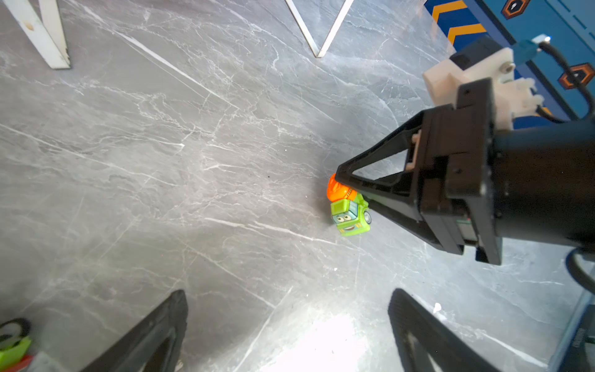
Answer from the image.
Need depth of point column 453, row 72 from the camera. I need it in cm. Roughly 16 cm
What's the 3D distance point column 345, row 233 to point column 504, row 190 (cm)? Roughly 11 cm
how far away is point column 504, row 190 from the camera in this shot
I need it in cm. Roughly 10 cm
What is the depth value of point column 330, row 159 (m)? Roughly 0.24 m
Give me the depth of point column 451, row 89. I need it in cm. Roughly 16 cm
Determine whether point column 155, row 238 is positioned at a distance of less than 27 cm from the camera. Yes
